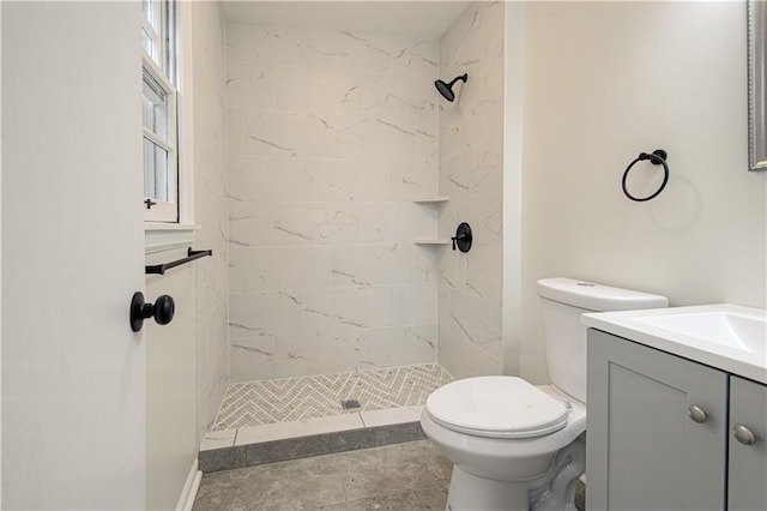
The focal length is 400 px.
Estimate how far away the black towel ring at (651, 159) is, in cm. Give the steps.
Edges: (645, 152), (645, 202)
Real span ≈ 16.2 cm
Apparent span = 202 - 152 = 50 px
Distance = focal length × real span / apparent span = 400 × 16.2 / 50 = 129.6 cm
